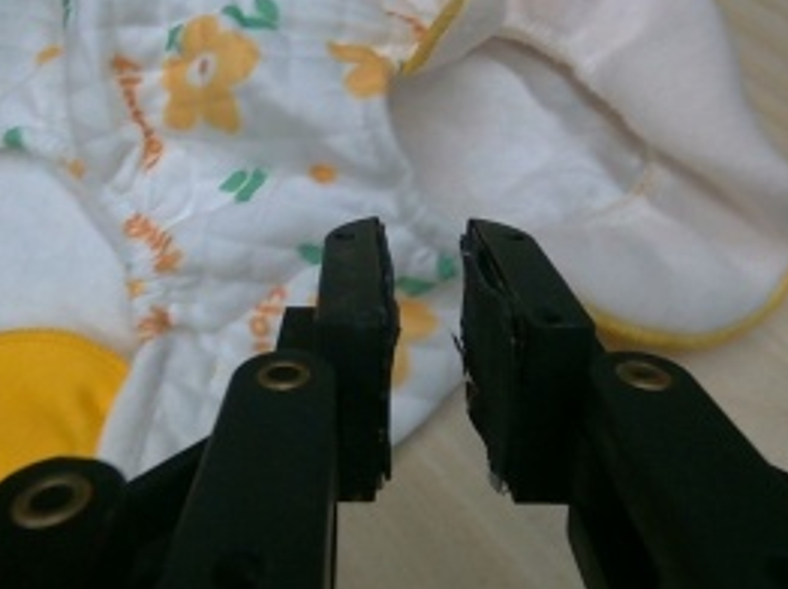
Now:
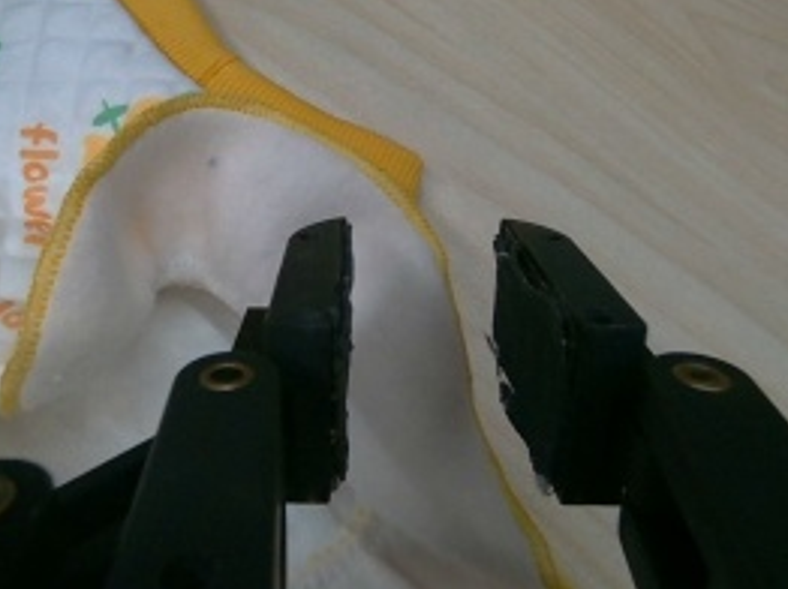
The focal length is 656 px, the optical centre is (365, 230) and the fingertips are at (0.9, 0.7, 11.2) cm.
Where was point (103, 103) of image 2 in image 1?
out of view
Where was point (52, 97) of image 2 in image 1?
out of view
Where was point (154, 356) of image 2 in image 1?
[465, 87]
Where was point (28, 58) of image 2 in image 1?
out of view
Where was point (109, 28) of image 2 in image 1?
out of view
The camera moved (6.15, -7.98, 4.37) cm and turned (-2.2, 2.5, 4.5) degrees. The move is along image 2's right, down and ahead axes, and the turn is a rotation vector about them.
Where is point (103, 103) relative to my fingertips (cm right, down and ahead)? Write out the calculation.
In image 1: out of view, so can't triangulate
Depth by eye ≈ 14.9 cm
Right of the camera = (x - centre x) × depth / focal length = (103 - 365) × 14.9 / 656 = -6.0 cm
Down from the camera = (y - centre y) × depth / focal length = (103 - 230) × 14.9 / 656 = -2.9 cm
Offset = (right, down, depth) - fingertips = (-6.0, -2.9, 14.9) - (0.9, 0.7, 11.2) = (-6.9, -3.6, 3.7) cm
Between the fingers? no
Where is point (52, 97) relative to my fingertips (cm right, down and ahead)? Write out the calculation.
In image 1: out of view, so can't triangulate
Depth by eye ≈ 15.0 cm
Right of the camera = (x - centre x) × depth / focal length = (52 - 365) × 15.0 / 656 = -7.2 cm
Down from the camera = (y - centre y) × depth / focal length = (97 - 230) × 15.0 / 656 = -3.0 cm
Offset = (right, down, depth) - fingertips = (-7.2, -3.0, 15.0) - (0.9, 0.7, 11.2) = (-8.1, -3.7, 3.8) cm
Between the fingers? no
